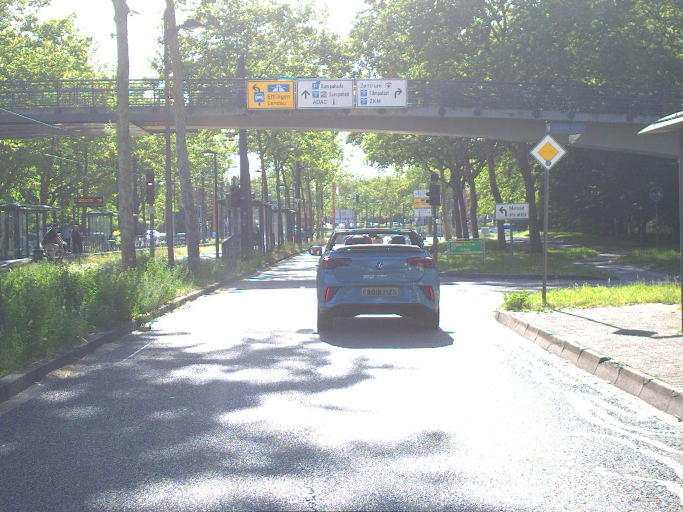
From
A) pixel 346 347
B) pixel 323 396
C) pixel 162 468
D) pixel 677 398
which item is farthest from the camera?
pixel 346 347

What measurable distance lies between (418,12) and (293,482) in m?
59.6

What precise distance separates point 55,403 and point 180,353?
4.77 m

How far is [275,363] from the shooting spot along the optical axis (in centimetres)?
1603

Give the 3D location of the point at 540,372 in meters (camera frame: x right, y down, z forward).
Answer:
(2.07, 1.20, 15.22)

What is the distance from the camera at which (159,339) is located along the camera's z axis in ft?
64.0

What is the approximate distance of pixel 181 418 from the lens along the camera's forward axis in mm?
11506

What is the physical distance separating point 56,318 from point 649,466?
804 cm

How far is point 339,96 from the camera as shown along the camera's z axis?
2001 inches

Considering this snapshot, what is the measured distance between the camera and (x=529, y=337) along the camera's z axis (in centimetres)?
1968

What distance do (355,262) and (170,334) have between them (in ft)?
9.17

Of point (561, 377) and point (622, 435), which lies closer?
point (622, 435)

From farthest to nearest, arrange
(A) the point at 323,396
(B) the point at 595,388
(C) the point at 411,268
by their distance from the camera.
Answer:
(C) the point at 411,268
(B) the point at 595,388
(A) the point at 323,396

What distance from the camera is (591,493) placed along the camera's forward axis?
27.6 feet

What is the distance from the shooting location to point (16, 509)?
25.8 ft

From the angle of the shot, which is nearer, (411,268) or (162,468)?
(162,468)

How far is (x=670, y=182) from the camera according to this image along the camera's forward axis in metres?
74.3

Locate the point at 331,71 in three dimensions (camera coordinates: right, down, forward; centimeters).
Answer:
(-40, -780, 6197)

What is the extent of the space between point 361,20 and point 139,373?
53.3 m

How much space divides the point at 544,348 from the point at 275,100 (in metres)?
33.4

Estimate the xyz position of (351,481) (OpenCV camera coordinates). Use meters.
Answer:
(0.06, 1.32, 8.63)

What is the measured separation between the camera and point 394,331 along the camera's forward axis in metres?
20.6

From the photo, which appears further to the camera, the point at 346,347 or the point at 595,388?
the point at 346,347
